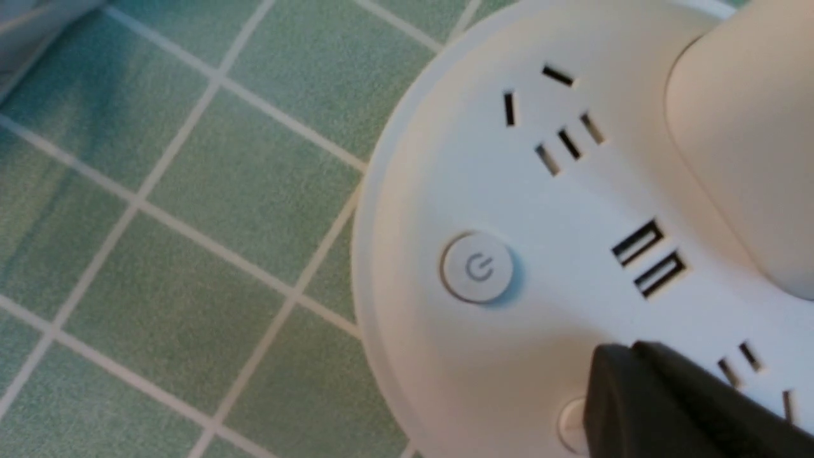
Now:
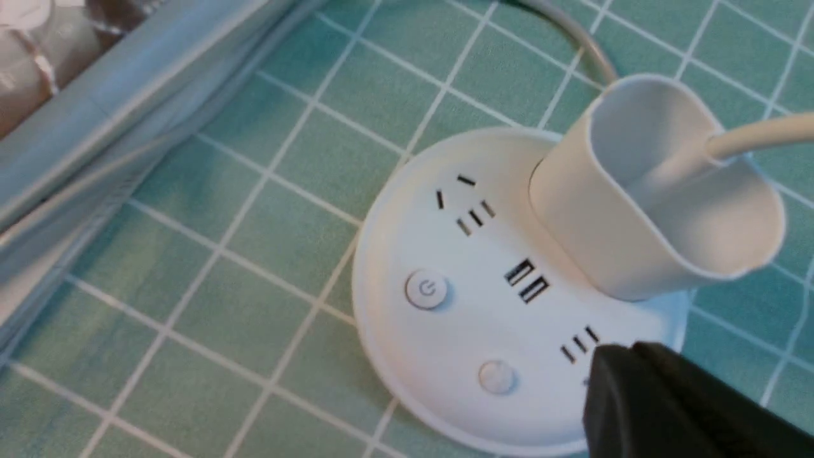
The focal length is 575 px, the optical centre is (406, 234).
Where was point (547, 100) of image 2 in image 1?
out of view
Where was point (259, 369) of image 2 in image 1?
[198, 400]
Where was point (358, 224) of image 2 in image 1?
[363, 167]
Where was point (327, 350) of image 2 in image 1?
[308, 370]
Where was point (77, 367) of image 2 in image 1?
out of view
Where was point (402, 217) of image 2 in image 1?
[435, 162]
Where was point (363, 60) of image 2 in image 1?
out of view
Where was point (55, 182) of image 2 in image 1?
out of view
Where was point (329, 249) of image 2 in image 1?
[315, 207]
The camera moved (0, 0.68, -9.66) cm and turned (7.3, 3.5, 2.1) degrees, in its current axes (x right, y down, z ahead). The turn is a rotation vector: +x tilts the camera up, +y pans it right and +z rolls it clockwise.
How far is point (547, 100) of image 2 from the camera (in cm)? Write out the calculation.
In image 1: out of view, so can't triangulate
Depth ≈ 26.9 cm
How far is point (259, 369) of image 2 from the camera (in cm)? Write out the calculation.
In image 1: (198, 400)
Lens distortion: small
With the camera's turn undone = (198, 400) rotated by (-7.3, -3.5, -2.1) degrees = (154, 497)
Disparity in y = 497 − 369 = 128 px
Pixels from centre = 497 − 234 = 263 px
Depth = (focal length × move down − pixels from centre × move ahead) / disparity = (575 × 0.68 − 263 × (-9.66)) / 128 = (391 − (-2540.58)) / 128 = 2931.58 / 128 = 22.9 cm
